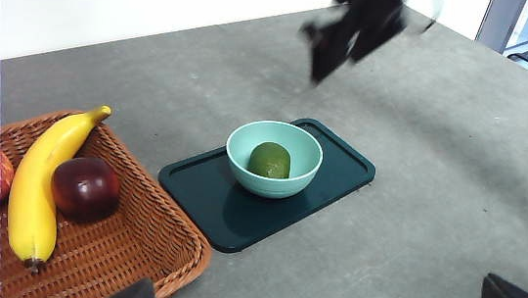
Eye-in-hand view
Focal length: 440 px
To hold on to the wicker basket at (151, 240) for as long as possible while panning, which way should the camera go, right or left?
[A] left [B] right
[A] left

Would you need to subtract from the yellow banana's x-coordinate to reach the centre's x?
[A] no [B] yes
[A] no

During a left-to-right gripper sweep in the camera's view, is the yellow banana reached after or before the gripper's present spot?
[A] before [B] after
[A] before

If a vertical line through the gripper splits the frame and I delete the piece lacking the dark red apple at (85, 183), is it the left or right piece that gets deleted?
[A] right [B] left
[A] right

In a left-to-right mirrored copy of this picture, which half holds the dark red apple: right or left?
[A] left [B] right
[B] right

